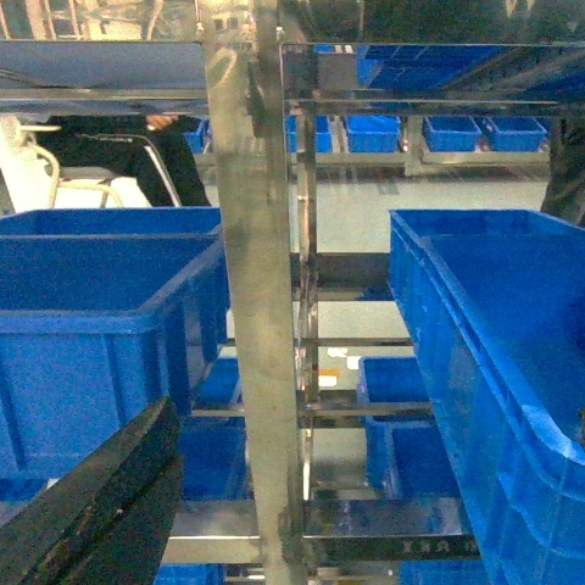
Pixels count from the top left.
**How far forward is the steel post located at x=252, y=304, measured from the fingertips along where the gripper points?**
18.0 cm.

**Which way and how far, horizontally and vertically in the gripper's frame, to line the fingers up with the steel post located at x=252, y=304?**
6.1 cm left, 8.0 cm down.

